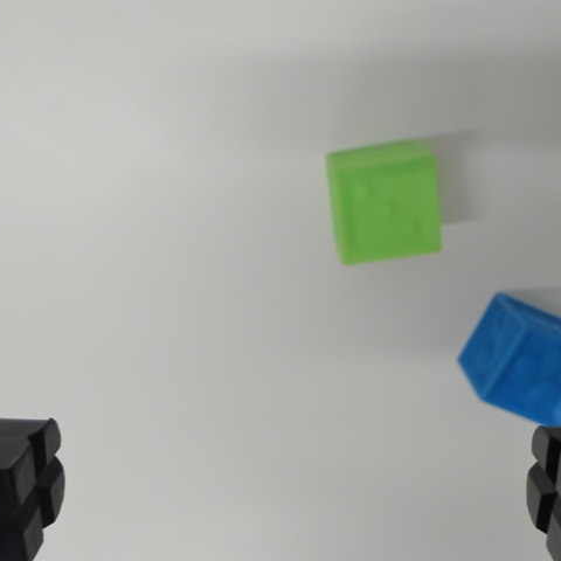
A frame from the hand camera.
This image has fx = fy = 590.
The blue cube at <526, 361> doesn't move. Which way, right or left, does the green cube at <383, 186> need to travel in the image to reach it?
right
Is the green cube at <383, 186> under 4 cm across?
no
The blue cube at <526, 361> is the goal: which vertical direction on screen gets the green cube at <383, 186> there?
down
